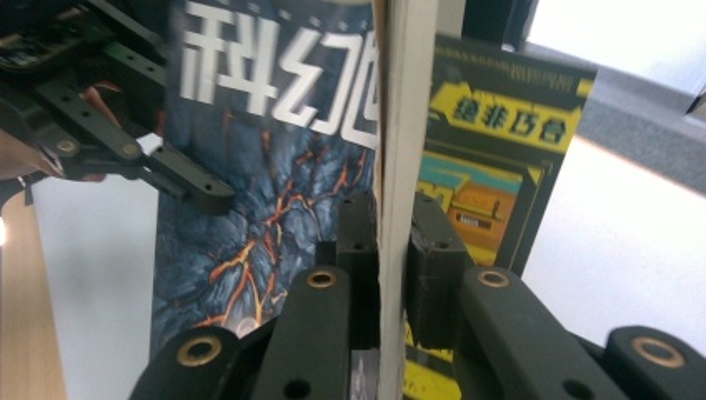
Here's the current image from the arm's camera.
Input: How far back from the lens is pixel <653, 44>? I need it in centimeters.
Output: 140.5 cm
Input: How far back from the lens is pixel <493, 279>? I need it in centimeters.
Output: 7.2 cm
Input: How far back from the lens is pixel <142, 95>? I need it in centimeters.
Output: 18.7 cm
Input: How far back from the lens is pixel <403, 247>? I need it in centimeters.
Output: 7.7 cm
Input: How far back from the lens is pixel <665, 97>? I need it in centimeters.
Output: 144.7 cm
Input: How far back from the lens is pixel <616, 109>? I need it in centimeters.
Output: 150.2 cm
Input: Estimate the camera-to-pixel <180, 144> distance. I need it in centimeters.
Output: 17.1 cm
